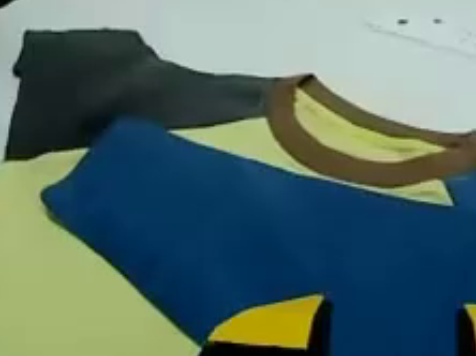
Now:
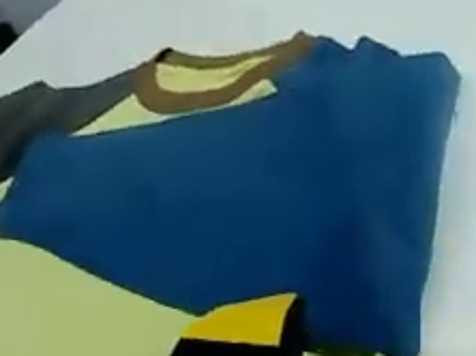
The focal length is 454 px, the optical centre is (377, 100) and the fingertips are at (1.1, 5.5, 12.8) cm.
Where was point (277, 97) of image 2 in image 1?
[450, 210]
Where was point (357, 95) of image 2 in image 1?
out of view
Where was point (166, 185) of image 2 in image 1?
[281, 249]
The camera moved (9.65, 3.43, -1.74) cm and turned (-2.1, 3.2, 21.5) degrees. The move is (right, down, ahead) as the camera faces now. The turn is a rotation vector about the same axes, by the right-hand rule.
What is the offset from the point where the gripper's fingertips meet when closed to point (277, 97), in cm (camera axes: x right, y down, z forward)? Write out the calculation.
In image 1: (450, 210)
Lens distortion: small
With the camera's turn undone = (450, 210) rotated by (2.1, -3.2, -21.5) degrees = (456, 163)
Parallax in x = 456 - 277 = 179 px
Pixels from centre = 456 - 377 = 79 px
Depth = (focal length · move right - pixels from centre · move ahead) / parallax = (454 · 9.65 - 79 · (-1.74)) / 179 = (4381.1 - (-137.46)) / 179 = 4518.56 / 179 = 25.2 cm
Right of the camera = (x - centre x) · depth / focal length = (277 - 377) · 25.2 / 454 = -5.6 cm
Down from the camera = (y - centre y) · depth / focal length = (97 - 100) · 25.2 / 454 = -0.2 cm
From the fingertips = (right, down, depth) - fingertips = (-5.6, -0.2, 25.2) - (1.1, 5.5, 12.8) = (-6.7, -5.7, 12.4) cm
If I closed now, would that point be between the fingertips? no
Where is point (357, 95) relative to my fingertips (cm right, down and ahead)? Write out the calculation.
In image 1: out of view, so can't triangulate
Estimated depth ≈ 23.1 cm
Right of the camera = (x - centre x) · depth / focal length = (357 - 377) · 23.1 / 454 = -1.0 cm
Down from the camera = (y - centre y) · depth / focal length = (95 - 100) · 23.1 / 454 = -0.3 cm
From the fingertips = (right, down, depth) - fingertips = (-1.0, -0.3, 23.1) - (1.1, 5.5, 12.8) = (-2.1, -5.8, 10.3) cm
If I closed now, would that point be between the fingertips? no
